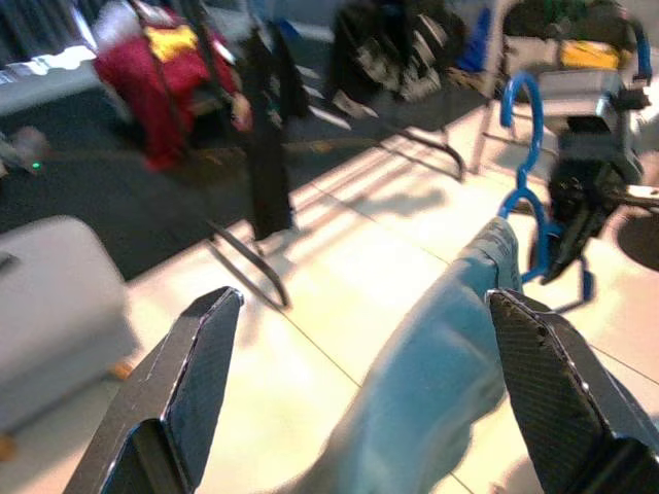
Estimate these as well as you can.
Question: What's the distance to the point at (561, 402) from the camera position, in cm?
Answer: 7.6 cm

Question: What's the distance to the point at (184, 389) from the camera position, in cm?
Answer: 7.3 cm

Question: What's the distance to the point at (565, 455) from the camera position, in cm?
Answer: 7.4 cm

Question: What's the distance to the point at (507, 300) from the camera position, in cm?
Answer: 10.2 cm

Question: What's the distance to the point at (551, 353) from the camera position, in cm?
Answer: 8.1 cm

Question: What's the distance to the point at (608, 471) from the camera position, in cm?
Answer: 6.6 cm

